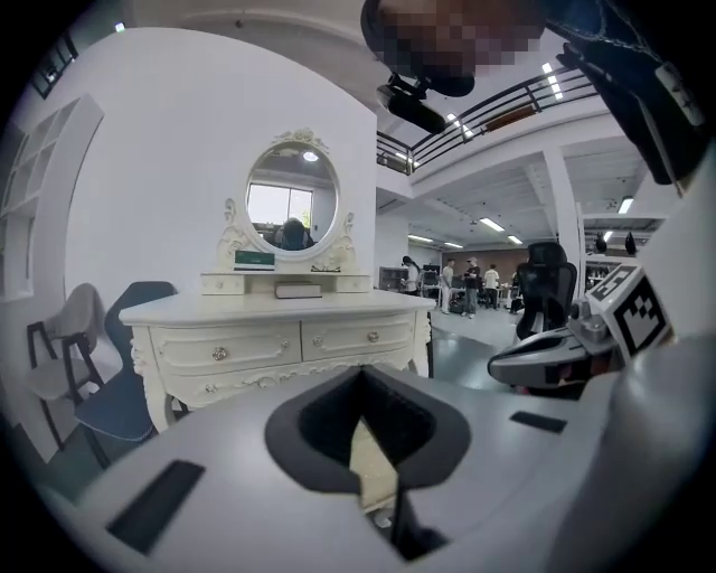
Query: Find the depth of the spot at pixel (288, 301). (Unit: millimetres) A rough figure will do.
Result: approximately 451 millimetres
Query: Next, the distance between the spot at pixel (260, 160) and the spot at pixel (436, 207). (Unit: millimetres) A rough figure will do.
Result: approximately 3266 millimetres
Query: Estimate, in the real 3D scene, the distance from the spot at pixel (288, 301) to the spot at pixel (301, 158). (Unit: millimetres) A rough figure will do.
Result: approximately 666 millimetres
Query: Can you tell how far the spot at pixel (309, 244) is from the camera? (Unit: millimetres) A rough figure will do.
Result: approximately 718 millimetres
